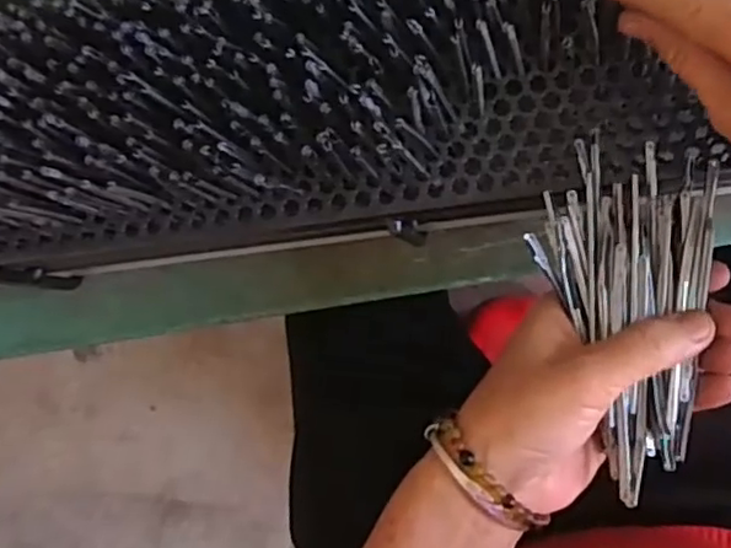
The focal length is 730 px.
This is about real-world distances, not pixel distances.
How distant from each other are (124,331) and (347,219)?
0.653 ft

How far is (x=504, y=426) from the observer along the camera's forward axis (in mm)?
292

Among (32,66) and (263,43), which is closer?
(263,43)

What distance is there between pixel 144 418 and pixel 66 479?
161 mm

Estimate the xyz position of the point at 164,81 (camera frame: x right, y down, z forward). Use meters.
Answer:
(-0.088, -0.086, 0.330)

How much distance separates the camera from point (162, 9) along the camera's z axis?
0.336 m

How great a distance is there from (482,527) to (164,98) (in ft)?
0.749

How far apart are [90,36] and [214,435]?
0.901m

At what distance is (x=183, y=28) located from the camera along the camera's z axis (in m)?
0.329

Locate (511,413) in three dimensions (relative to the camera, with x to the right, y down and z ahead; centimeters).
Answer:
(5.9, 5.5, 29.3)

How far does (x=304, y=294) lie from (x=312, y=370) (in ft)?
0.506

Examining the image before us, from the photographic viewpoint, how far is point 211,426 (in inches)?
45.53

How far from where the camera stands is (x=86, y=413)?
118.2 cm

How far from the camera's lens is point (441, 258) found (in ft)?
1.402

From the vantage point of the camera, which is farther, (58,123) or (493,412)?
(58,123)

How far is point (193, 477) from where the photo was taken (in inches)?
46.78

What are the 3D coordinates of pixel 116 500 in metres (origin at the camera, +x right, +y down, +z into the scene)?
(-0.374, 0.343, 1.201)

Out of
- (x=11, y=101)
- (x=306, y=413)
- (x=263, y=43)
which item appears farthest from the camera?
(x=306, y=413)

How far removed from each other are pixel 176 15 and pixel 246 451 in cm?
89.7

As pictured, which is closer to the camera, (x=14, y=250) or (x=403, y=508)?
(x=403, y=508)

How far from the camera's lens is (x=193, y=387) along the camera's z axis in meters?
1.132

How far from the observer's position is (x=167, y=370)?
1.133 metres

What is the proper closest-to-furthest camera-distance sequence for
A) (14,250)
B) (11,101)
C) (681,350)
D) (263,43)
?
(681,350) → (263,43) → (11,101) → (14,250)
